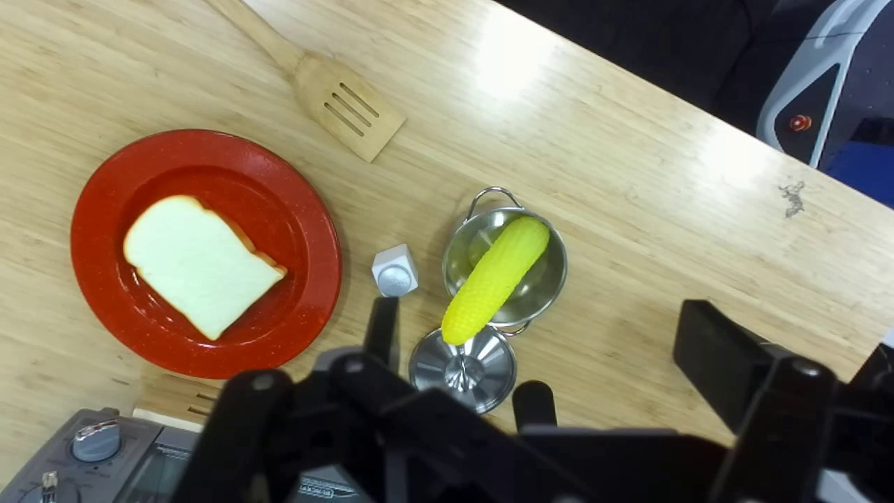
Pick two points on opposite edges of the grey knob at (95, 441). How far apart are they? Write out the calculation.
Real span ≈ 3.2 cm
Edge pixels: (91, 425), (101, 461)
Span in the image = √((101 - 91)² + (461 - 425)²) = 37 px
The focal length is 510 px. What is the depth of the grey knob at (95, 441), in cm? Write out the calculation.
Distance = focal length · real span / span in the image = 510 · 3.2 / 37 = 44.1 cm
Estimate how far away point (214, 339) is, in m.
0.525
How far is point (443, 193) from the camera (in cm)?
51.0
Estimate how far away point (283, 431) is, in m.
0.102
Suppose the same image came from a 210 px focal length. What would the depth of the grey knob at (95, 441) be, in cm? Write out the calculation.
Distance = focal length · real span / span in the image = 210 · 3.2 / 37 = 18.2 cm
